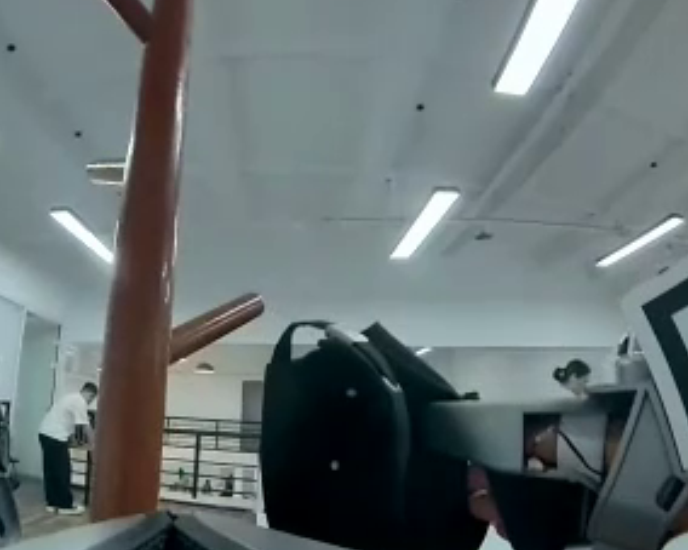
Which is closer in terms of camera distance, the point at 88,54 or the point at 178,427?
the point at 88,54

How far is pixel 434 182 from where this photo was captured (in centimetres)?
426.8

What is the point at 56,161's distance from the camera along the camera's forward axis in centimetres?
282.1

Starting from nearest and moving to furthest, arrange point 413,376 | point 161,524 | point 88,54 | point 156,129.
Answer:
1. point 161,524
2. point 156,129
3. point 413,376
4. point 88,54

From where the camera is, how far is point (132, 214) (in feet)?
0.502

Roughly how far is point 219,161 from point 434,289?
3.567 meters

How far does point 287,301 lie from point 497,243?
3.039 m

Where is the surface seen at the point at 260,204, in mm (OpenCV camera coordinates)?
(-935, -844, 4315)

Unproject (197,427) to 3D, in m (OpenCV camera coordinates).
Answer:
(-1.817, 2.025, 4.290)

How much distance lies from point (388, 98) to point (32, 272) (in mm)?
4328

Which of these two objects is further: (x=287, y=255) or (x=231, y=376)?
(x=287, y=255)

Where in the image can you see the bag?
(362, 439)

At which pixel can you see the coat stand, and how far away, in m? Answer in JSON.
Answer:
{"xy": [146, 279], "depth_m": 0.145}

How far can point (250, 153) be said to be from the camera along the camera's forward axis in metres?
3.529

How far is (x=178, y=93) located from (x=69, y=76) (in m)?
3.137

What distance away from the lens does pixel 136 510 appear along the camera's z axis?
11.0 centimetres

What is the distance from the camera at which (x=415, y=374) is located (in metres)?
0.223

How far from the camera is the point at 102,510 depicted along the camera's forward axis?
105 mm

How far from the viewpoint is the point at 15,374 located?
9.267 ft
